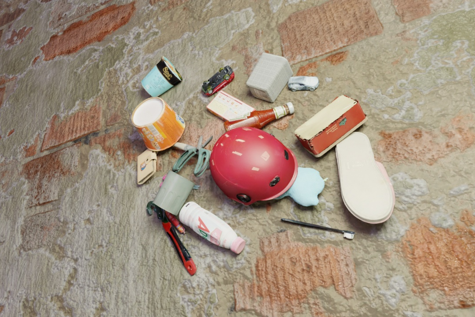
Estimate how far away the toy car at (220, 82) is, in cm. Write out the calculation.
Opposite edges: (203, 92), (232, 69)
Real size across the view ≈ 12.2 cm
Size in the image = √((232 - 203)² + (92 - 69)²) = 37 px
Focal length ≈ 400 px
Distance from the camera = focal length · real size / size in the image = 400 · 12.2 / 37 = 131.9 cm
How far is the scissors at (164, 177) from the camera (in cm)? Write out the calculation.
Opposite edges: (160, 182), (200, 185)
Real size across the view ≈ 12.0 cm
Size in the image = √((200 - 160)² + (185 - 182)²) = 40 px
Distance from the camera = focal length · real size / size in the image = 400 · 12.0 / 40 = 120.0 cm
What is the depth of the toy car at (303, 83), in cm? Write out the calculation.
Opposite edges: (287, 84), (319, 83)
Real size across the view ≈ 9.2 cm
Size in the image = √((319 - 287)² + (84 - 83)²) = 32 px
Distance from the camera = focal length · real size / size in the image = 400 · 9.2 / 32 = 115.0 cm
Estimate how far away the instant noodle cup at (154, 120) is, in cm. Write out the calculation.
Opposite edges: (137, 105), (175, 143)
Real size across the view ≈ 17.0 cm
Size in the image = √((175 - 137)² + (143 - 105)²) = 54 px
Distance from the camera = focal length · real size / size in the image = 400 · 17.0 / 54 = 125.9 cm
